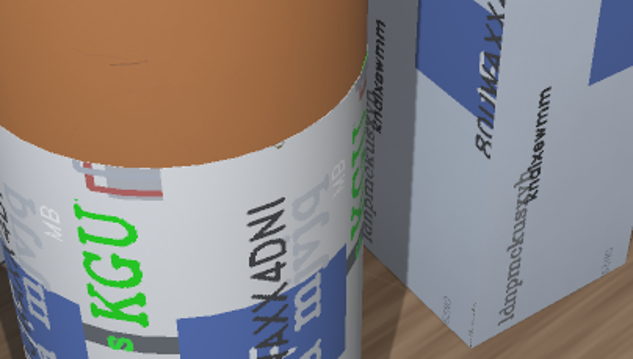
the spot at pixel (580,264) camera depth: 46.1 cm
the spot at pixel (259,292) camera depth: 31.0 cm
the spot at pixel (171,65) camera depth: 26.5 cm
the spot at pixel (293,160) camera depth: 29.2 cm
